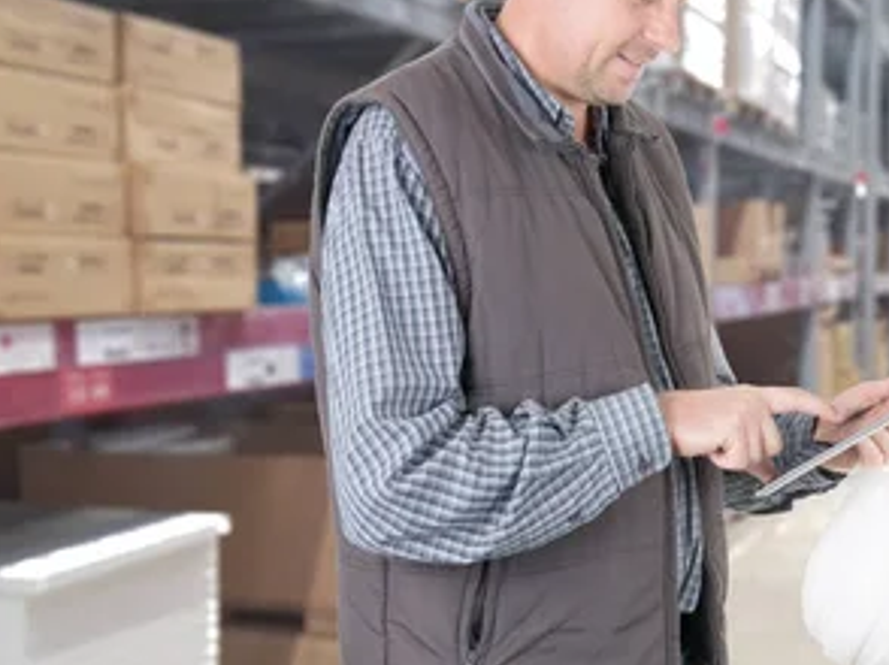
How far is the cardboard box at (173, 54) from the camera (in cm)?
230.9
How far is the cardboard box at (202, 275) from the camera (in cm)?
233.2
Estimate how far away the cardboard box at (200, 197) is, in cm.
230.6
